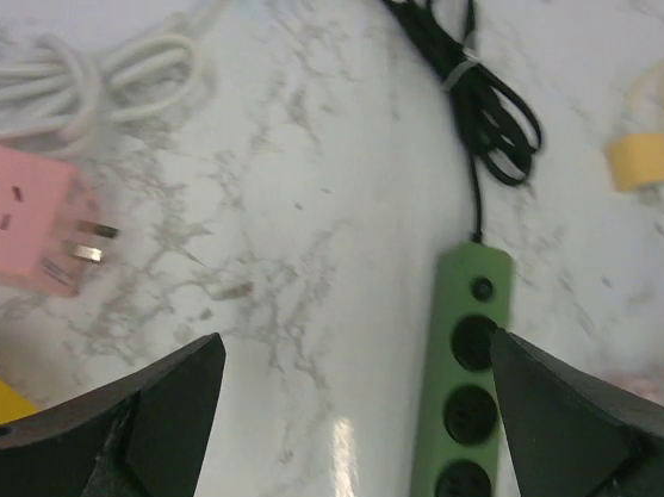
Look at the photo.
**Question:** How far forward until the jaws are level with the yellow plug seen at (641, 160)? A rough figure will do.
**Answer:** about 23 centimetres

**Question:** Which way, and how far, should the hand shift sideways to be centered on the yellow plug seen at (641, 160)? A rough figure will do.
**Answer:** right by 23 centimetres

